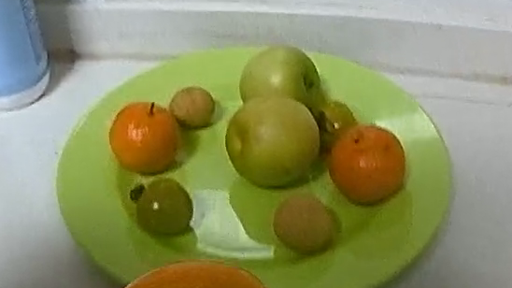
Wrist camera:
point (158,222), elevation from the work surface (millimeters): 19
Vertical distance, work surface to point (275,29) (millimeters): 29
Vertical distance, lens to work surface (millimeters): 227
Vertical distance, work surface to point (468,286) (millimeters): 0
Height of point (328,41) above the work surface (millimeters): 22
